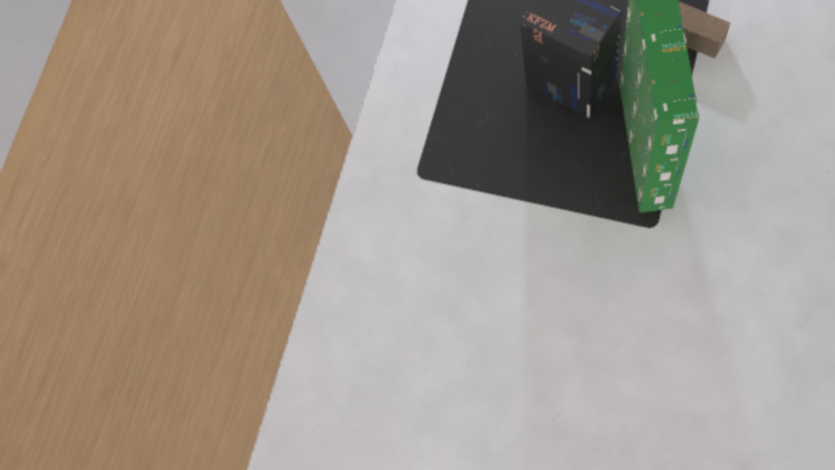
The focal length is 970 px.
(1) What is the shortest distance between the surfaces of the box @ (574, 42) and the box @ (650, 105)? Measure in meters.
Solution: 0.010 m
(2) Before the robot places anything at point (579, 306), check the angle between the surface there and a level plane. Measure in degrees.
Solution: 0°
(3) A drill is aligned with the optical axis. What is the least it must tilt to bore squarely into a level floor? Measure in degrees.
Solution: 20°
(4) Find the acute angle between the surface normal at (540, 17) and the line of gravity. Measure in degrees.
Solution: 0°
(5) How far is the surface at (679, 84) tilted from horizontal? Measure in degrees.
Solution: 0°
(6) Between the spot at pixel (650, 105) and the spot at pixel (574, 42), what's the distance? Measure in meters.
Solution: 0.136 m
